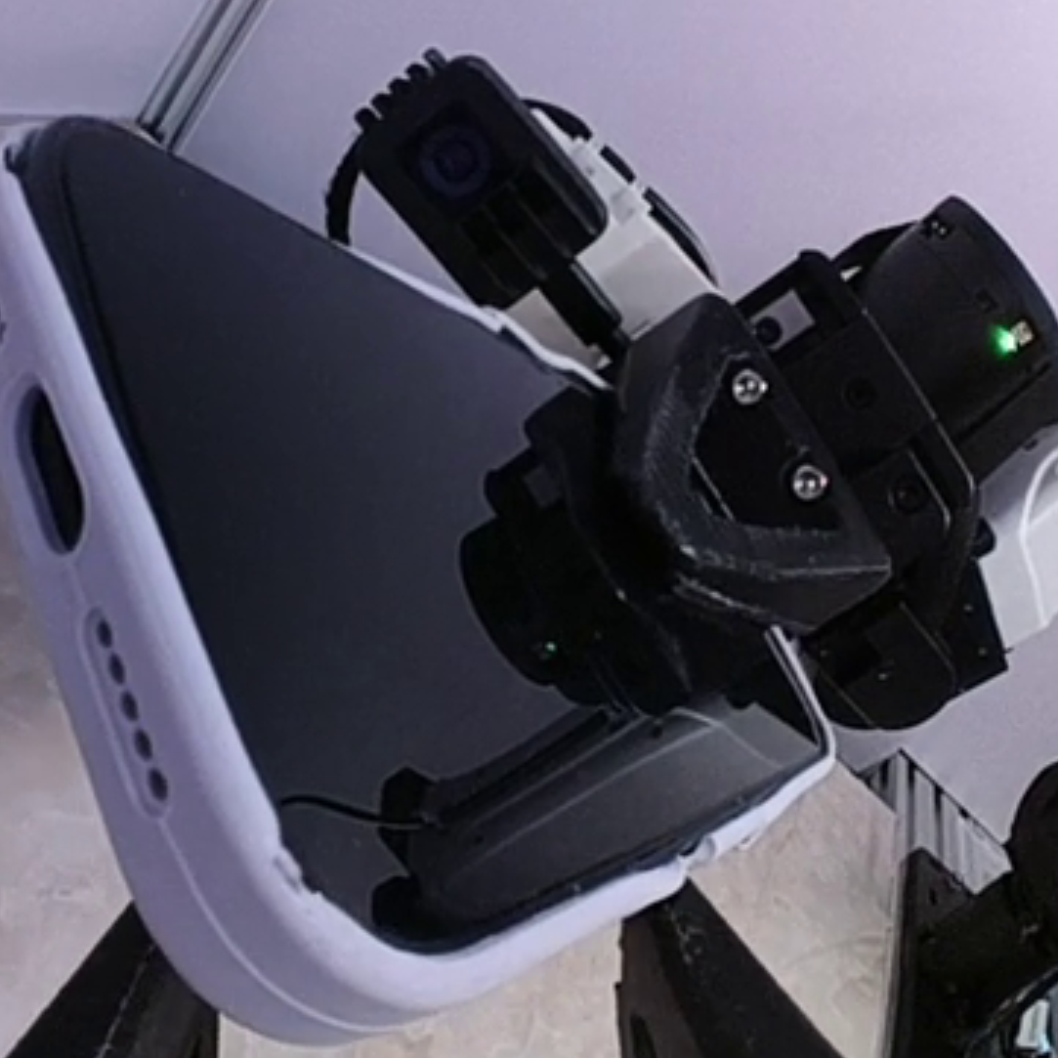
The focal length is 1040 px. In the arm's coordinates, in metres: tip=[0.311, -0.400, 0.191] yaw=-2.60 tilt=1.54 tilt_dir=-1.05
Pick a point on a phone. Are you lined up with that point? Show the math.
Phone: pixel (244, 429)
Spot straight below the gripper: (414, 922)
Offset right in the picture ≈ -0.039 m
Offset up in the picture ≈ 0.003 m
Picture right, in the arm's axes = (cos(yaw), sin(yaw)) = (cos(-2.60), sin(-2.60)) = (-0.857, -0.516)
Picture up, in the arm's axes = (-sin(yaw), cos(yaw)) = (0.516, -0.857)
Move = offset right × picture right + offset up × picture up = -0.039 × (-0.857, -0.516) + 0.003 × (0.516, -0.857) = (0.035, 0.018) m
Target = tip + move = (0.311, -0.400) + (0.035, 0.018) = (0.346, -0.382) m
Length of the move = √(0.035² + 0.018²) = 0.039 m
Lined up (within 0.02 m)? 0.039 ≥ 0.02, so no
